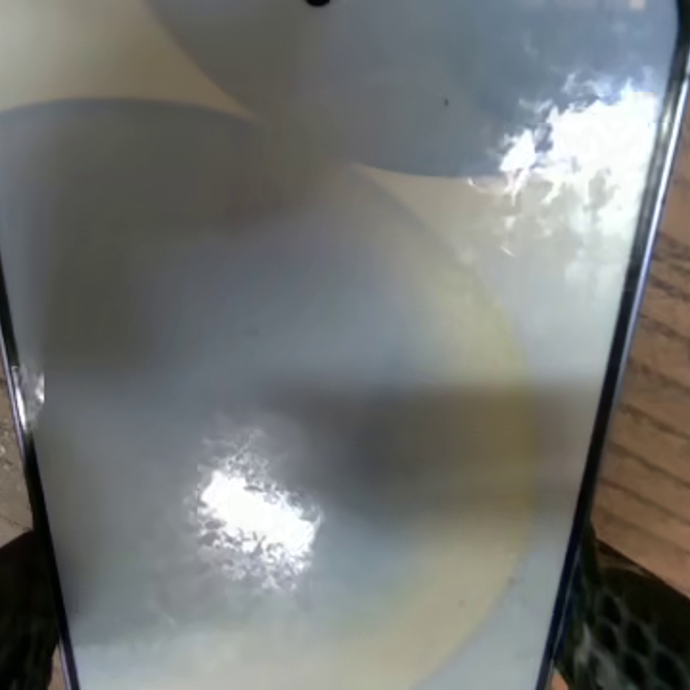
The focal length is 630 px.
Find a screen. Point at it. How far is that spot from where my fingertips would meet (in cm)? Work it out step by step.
Where the fingertips would meet: at (315, 566), depth ~ 9.5 cm
Screen: at (321, 345), depth ~ 7.3 cm
Ahead = object depth - fingertip depth = 7.3 - 9.5 = -2.2 cm
Right of the fingertips ~ 0.1 cm
Down from the fingertips ~ -3.4 cm
Distance = sqrt(ahead**2 + right**2 + down**2) = sqrt((-2.2)**2 + 0.1**2 + (-3.4)**2) = 4.1 cm
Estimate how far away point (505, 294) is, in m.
0.070
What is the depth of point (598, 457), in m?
0.079
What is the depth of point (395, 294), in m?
0.071
